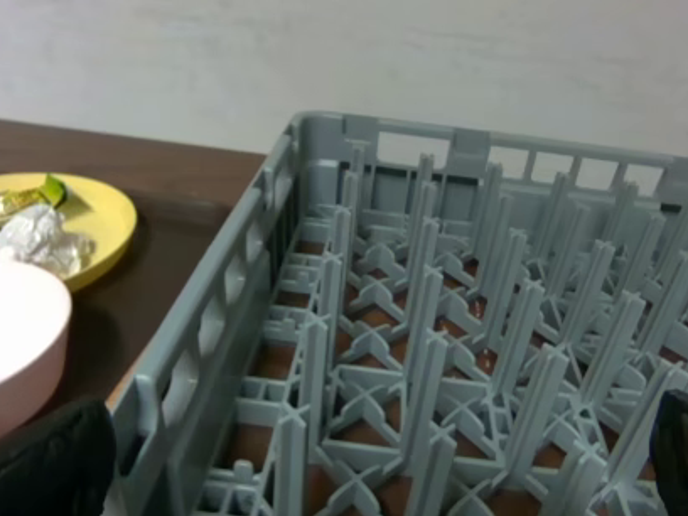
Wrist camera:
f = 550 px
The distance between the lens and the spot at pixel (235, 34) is 561 millimeters.
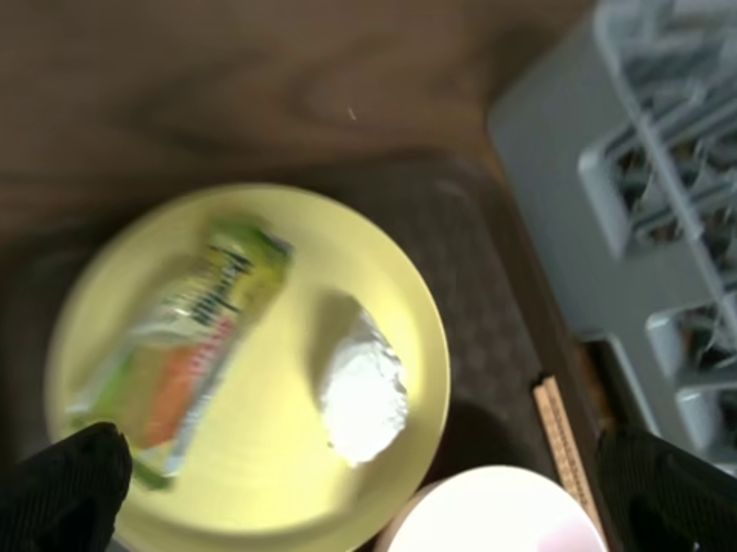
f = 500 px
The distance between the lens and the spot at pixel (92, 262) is 245 millimeters.
